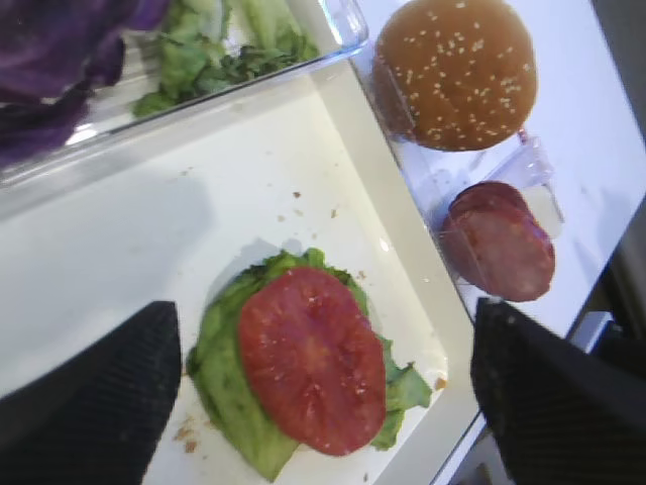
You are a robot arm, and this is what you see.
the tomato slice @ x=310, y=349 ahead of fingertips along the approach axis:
0.070 m
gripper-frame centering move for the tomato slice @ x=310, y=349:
0.006 m to the left, 0.056 m down
